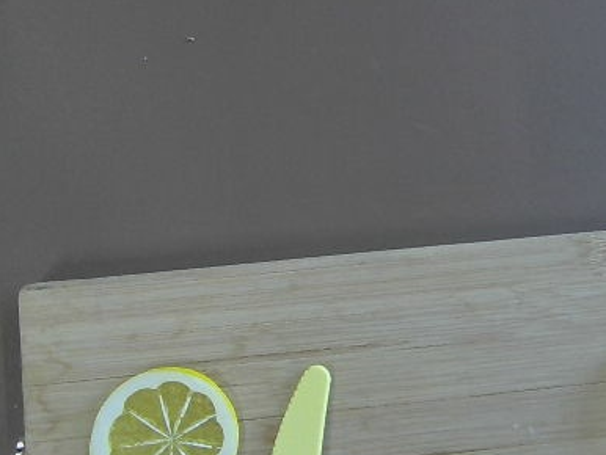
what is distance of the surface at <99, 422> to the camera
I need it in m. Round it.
Somewhere near 0.30 m.
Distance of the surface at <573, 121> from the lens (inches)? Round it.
It's about 13 in away.
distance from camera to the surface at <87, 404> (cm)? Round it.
It's 31 cm away.
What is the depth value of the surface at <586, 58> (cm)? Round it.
Maybe 33 cm.
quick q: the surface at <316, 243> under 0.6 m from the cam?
Yep.
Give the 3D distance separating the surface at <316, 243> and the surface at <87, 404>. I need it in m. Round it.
Just about 0.11 m.
